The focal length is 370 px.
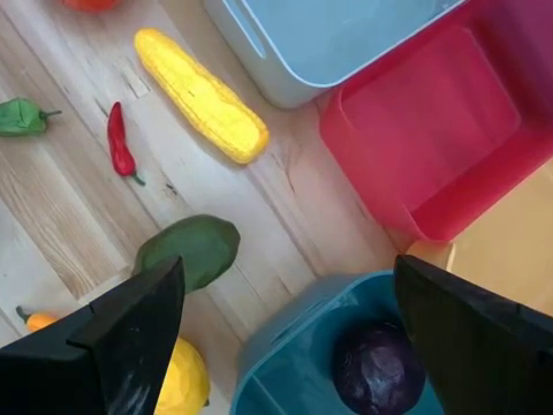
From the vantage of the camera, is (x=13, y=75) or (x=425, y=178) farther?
(x=425, y=178)

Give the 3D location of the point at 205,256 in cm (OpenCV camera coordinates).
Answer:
(-4.7, 3.2, 24.4)

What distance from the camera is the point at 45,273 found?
257mm

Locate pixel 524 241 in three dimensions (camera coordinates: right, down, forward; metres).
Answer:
(0.219, 0.030, 0.342)

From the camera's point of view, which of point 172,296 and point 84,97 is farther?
point 84,97

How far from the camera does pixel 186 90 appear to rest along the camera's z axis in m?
0.252

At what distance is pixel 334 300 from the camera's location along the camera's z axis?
22.5cm

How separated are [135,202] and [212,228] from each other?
68 mm

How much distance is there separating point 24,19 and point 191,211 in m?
0.184

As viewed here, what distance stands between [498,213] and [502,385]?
1.018 feet

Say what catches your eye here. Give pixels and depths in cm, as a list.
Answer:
- yellow corn [203, 95]: 25.2 cm

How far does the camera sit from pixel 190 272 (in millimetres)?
241

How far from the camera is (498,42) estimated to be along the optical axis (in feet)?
1.068

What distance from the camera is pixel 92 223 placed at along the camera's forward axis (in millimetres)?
265

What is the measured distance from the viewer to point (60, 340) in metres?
0.059

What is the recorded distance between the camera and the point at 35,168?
0.257 m

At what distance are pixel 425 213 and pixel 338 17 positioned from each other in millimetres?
174
